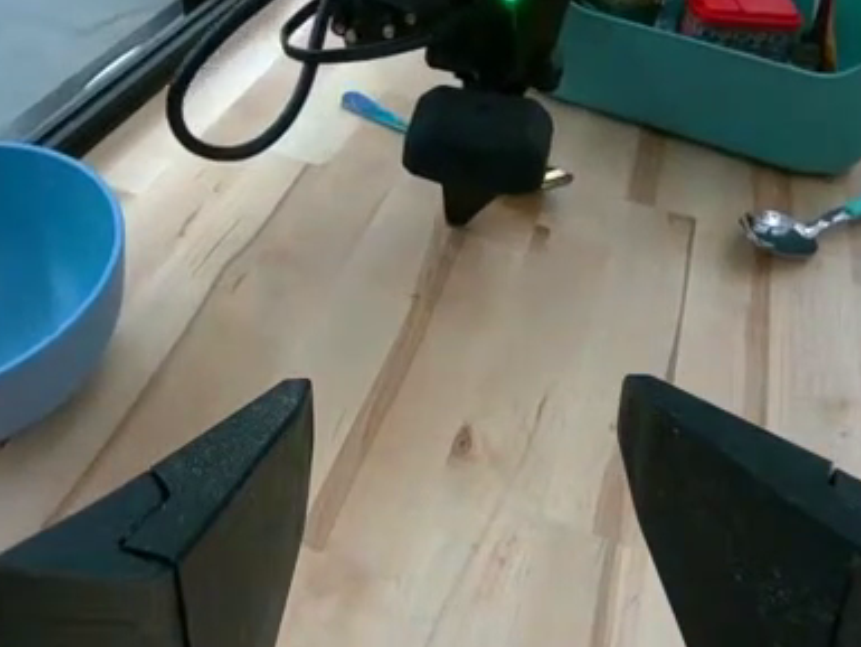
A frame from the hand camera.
Relative to my fingers, the spoon @ (779, 231) is on my right.
From the lens, the spoon @ (779, 231) is about 400 mm away.
